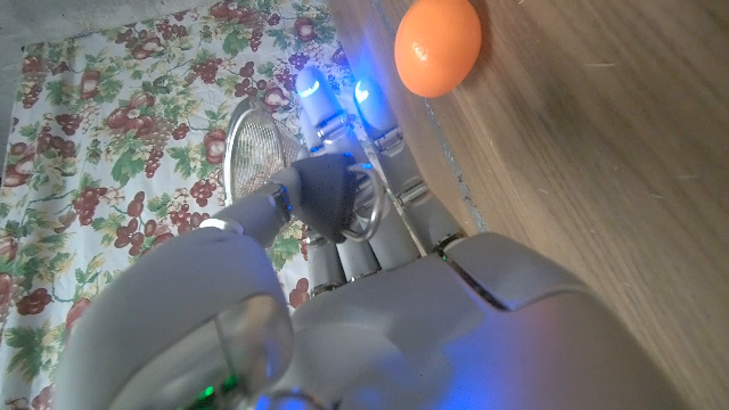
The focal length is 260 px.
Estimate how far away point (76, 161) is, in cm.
61.1
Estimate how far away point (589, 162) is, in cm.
16.4
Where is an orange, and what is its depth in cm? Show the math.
Position in the image: (439, 32)
Opposite edges: (394, 48), (480, 48)
Apparent size = 480 − 394 = 86 px
True size ≈ 7.1 cm
Depth = focal length × true size ÷ apparent size = 260 × 7.1 ÷ 86 = 21.5 cm
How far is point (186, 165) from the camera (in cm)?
60.7
